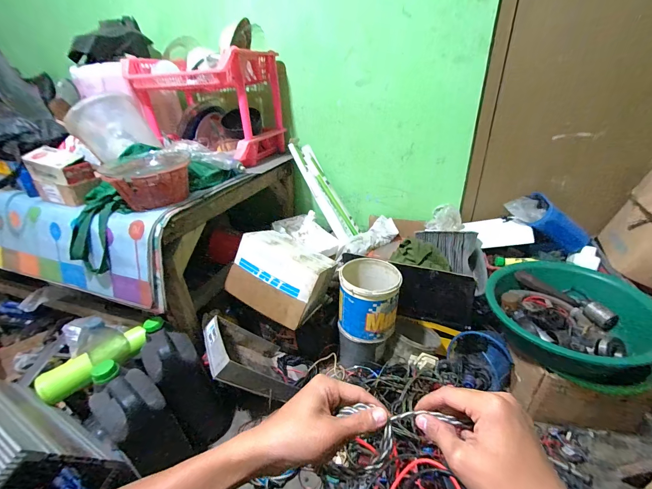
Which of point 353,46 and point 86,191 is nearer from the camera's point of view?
point 86,191

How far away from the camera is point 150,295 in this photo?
28.69 inches

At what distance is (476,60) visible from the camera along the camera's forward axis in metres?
0.919

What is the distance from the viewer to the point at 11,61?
4.134ft

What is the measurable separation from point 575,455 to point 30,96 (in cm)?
238.6

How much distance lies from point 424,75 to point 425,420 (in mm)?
1054

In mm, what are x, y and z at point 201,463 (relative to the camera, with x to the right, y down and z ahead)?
(-113, 198, 262)

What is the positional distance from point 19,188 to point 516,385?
5.386 ft

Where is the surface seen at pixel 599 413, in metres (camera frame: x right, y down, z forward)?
(0.701, 0.433, 0.742)

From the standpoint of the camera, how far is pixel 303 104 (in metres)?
1.145

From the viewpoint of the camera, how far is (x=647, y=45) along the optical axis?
79.1cm

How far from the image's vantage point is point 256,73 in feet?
3.497

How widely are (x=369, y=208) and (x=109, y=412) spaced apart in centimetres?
106.5

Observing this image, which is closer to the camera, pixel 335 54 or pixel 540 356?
pixel 540 356

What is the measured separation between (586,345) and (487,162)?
64.0cm

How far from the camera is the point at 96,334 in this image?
2.385ft

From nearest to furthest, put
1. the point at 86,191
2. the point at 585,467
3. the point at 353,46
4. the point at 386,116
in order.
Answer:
the point at 585,467 < the point at 86,191 < the point at 353,46 < the point at 386,116

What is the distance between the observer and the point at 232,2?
1.096 meters

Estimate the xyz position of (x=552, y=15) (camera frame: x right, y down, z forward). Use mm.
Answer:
(642, -650, 820)

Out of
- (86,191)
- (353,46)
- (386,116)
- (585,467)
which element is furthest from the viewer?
(386,116)

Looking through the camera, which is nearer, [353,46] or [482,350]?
[482,350]

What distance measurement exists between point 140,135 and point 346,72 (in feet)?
2.405

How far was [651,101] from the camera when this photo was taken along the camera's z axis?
846 millimetres
